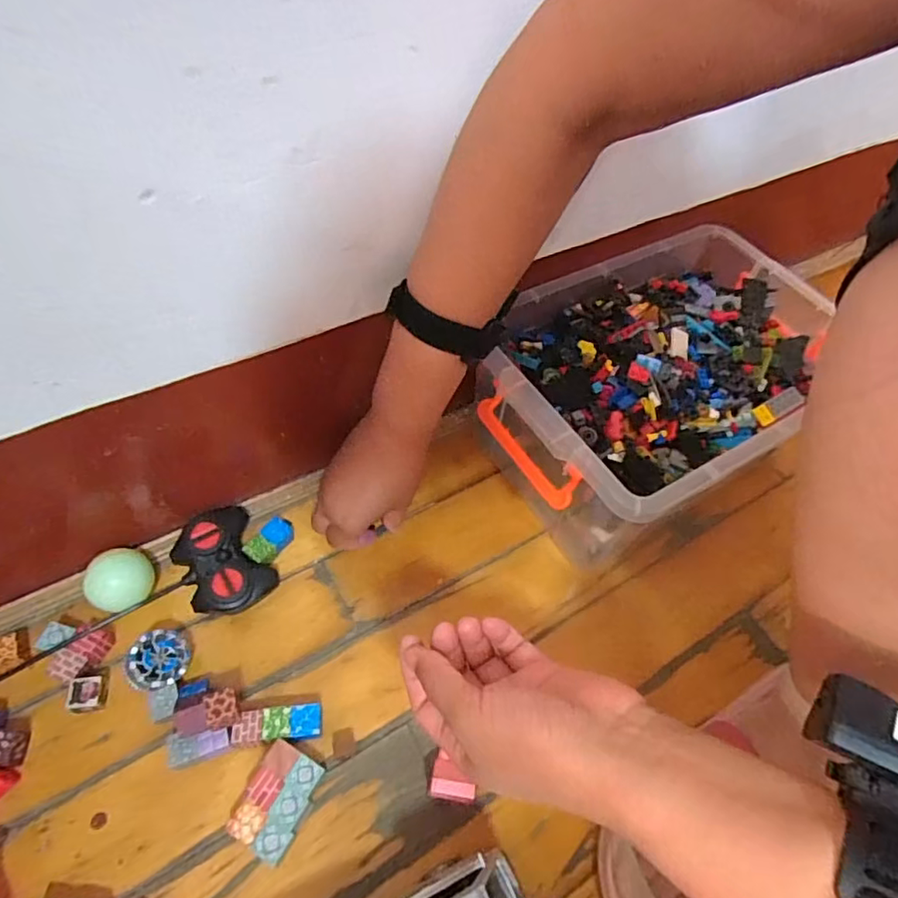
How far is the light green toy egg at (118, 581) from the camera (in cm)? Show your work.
Edge pixels: (82, 580), (156, 580)
Real span: about 6.0 cm
Apparent span = 156 - 82 = 74 px
Focal length: about 580 px
Depth = focal length * real span / apparent span = 580 * 6.0 / 74 = 47.0 cm
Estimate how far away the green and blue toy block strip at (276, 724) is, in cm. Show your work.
Edge pixels: (230, 729), (322, 720)
Real span: about 6.8 cm
Apparent span = sqrt((322 - 230)^2 + (729 - 720)^2) = 92 px
Depth = focal length * real span / apparent span = 580 * 6.8 / 92 = 42.9 cm
